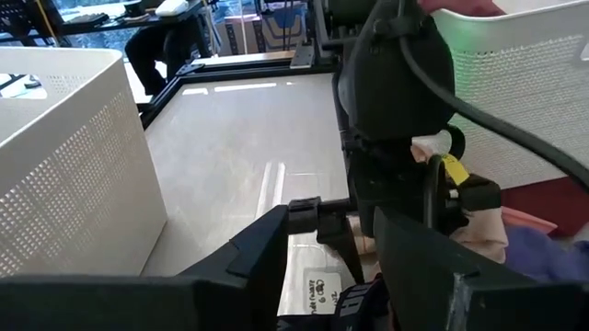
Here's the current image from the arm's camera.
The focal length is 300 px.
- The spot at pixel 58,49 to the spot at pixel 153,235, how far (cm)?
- 21.7 cm.
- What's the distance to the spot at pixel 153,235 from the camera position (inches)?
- 14.1 in.
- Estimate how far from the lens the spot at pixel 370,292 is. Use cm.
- 22.1 cm.
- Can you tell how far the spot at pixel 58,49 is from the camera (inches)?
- 11.2 in.
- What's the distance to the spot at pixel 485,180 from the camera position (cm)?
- 23.4 cm.
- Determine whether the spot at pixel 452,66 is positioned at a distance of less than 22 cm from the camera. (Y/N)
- Y.
